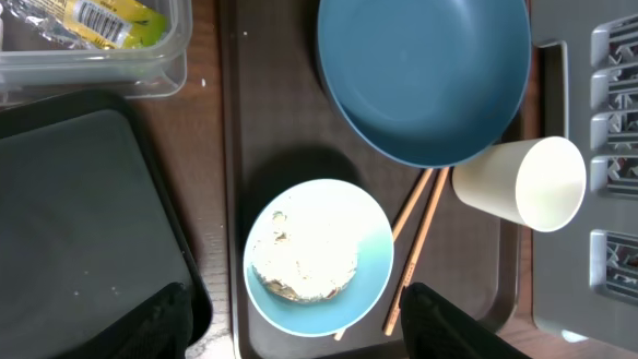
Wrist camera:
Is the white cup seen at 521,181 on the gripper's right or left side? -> Pretty sure it's right.
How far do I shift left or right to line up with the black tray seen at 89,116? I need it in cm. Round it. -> I'd say 15 cm left.
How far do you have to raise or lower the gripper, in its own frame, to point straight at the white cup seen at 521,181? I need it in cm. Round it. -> The gripper's vertical error to the white cup seen at 521,181, expressed in its own frame, is 5 cm down.
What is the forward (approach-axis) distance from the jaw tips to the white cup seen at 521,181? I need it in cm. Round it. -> That'd be 17 cm.
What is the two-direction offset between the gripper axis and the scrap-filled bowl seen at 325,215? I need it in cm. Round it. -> The gripper should go 3 cm right and 9 cm down.
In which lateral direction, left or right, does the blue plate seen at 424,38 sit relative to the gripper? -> Right, I think.
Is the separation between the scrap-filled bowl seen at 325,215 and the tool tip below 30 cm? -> Yes
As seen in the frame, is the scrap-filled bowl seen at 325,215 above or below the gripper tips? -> The scrap-filled bowl seen at 325,215 appears above the gripper tips in the frame.
